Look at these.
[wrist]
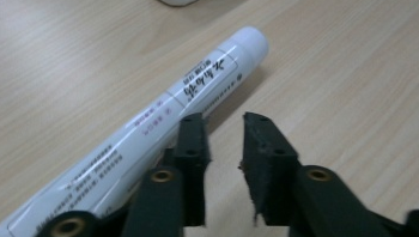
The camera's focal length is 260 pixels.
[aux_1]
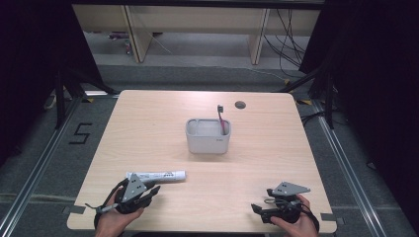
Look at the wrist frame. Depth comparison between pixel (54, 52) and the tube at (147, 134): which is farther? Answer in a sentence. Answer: Pixel (54, 52) sits farther back.
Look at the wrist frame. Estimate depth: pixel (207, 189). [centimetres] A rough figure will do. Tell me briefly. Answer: Approximately 15 centimeters.
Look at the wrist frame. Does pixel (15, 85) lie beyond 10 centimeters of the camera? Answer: Yes.
